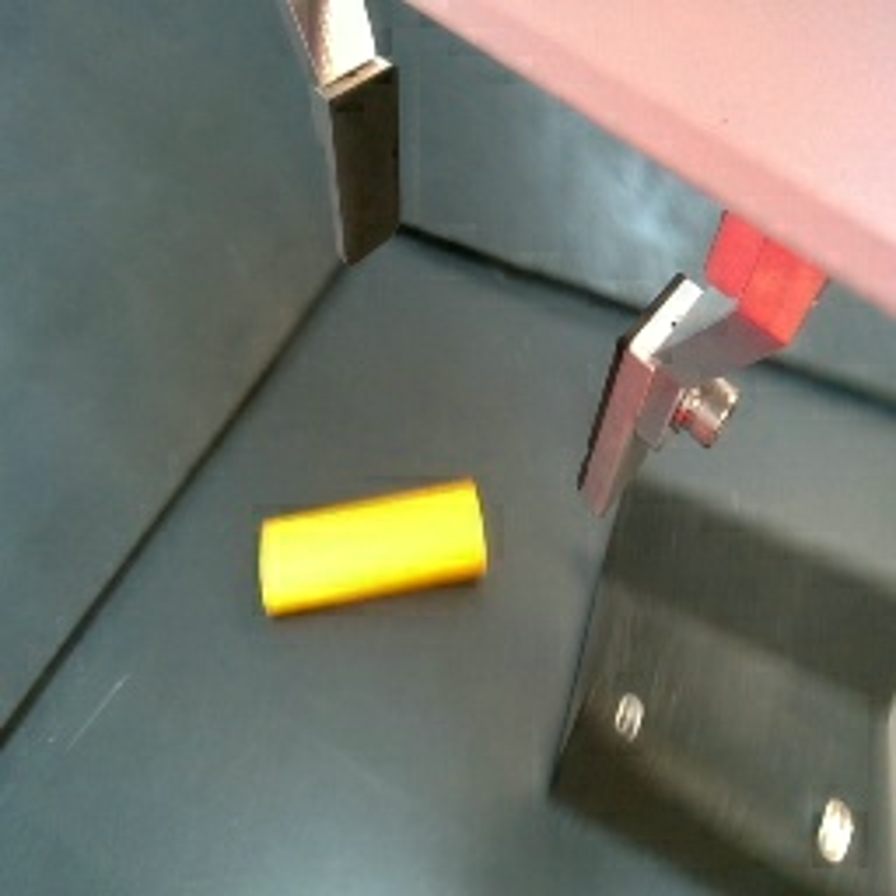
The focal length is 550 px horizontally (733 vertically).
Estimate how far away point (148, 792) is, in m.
0.217
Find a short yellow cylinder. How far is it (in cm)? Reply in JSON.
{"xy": [414, 540], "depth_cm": 24.6}
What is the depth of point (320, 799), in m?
0.215
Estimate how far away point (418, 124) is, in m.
0.376
